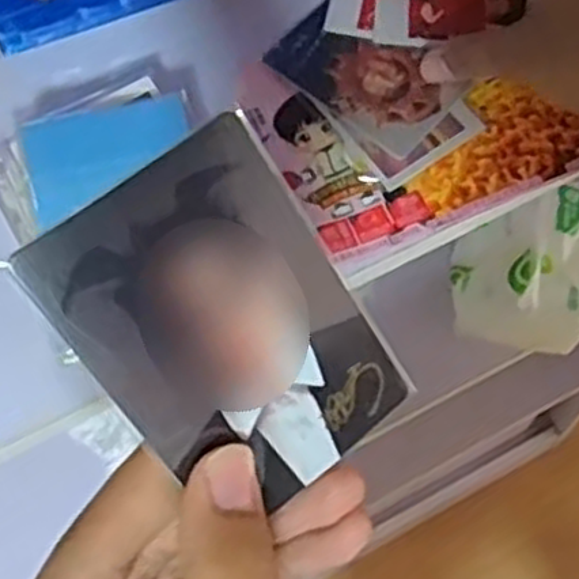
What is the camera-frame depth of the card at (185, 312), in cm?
20.1
